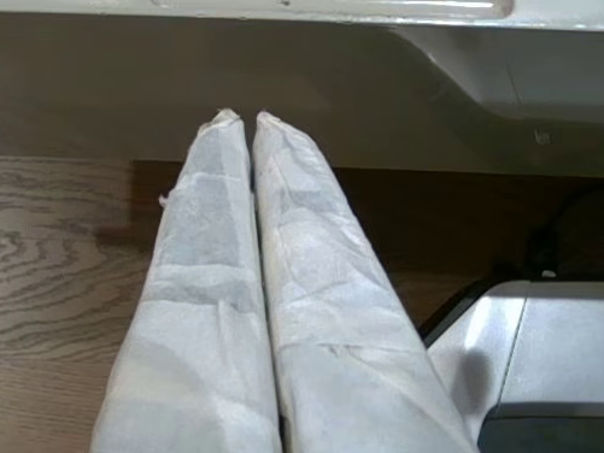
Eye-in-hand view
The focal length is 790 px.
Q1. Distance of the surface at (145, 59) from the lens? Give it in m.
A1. 0.298 m

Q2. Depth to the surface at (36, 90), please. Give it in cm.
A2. 33.7 cm

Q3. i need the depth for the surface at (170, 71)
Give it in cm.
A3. 31.1 cm

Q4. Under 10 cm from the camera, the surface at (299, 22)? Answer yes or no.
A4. no

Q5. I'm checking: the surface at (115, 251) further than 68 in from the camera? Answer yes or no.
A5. no

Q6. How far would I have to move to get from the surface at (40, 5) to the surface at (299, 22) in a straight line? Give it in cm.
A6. 8.7 cm

